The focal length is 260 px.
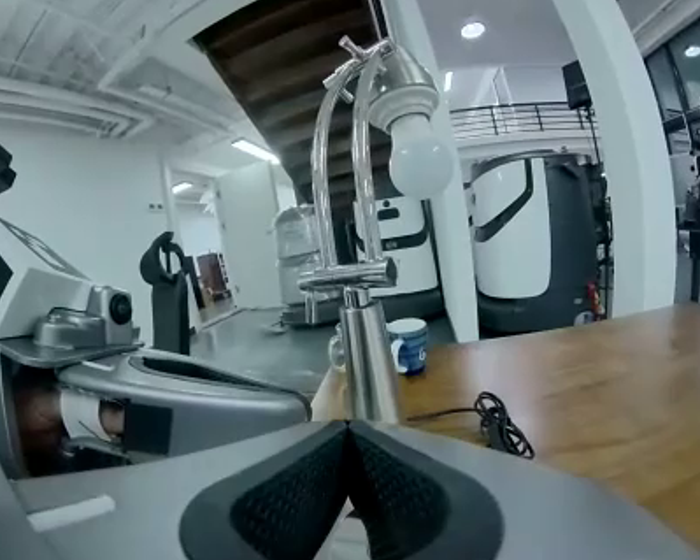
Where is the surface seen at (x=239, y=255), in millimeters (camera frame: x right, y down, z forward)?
(-1453, -327, 3323)

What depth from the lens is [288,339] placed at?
7.103 ft

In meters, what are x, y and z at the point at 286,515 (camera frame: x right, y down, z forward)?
(-0.019, 0.069, 0.061)

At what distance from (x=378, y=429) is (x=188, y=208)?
3929 mm

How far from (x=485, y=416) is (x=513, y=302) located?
1.258 m

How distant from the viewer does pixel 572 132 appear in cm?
345.8

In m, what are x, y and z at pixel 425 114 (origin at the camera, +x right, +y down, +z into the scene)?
(0.055, -0.121, 0.172)

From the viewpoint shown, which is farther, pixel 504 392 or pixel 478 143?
pixel 478 143

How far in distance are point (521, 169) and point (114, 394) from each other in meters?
1.599

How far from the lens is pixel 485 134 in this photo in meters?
3.939

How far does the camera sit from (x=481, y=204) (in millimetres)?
1386

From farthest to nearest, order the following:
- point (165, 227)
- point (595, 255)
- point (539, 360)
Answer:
point (165, 227), point (595, 255), point (539, 360)

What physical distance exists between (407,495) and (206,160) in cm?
388.9

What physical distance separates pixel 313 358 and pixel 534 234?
4.986 ft

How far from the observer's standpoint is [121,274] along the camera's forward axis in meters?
1.954

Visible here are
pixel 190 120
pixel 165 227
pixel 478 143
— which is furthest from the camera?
pixel 478 143

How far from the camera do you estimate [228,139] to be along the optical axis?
2761 mm

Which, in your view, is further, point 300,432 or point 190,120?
point 190,120

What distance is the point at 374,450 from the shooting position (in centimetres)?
8.1

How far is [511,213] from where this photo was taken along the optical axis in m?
1.244

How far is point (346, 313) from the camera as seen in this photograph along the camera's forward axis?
0.381 ft

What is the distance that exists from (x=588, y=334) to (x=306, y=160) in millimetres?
2661
